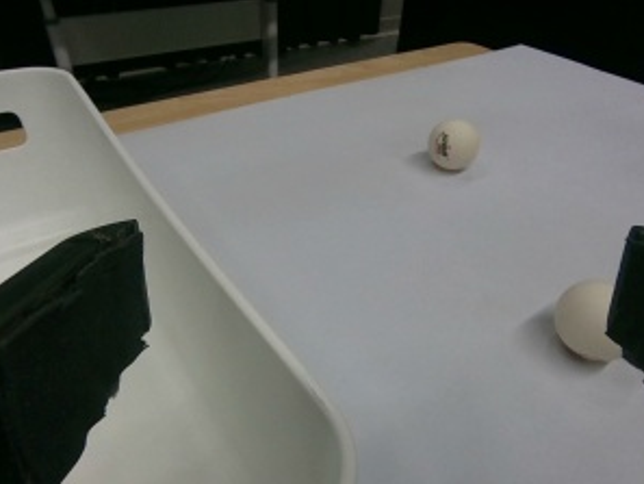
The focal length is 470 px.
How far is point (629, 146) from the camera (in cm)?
44.3
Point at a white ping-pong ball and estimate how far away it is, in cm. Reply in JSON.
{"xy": [584, 302], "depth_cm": 22.5}
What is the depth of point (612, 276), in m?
0.292
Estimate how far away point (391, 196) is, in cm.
34.7
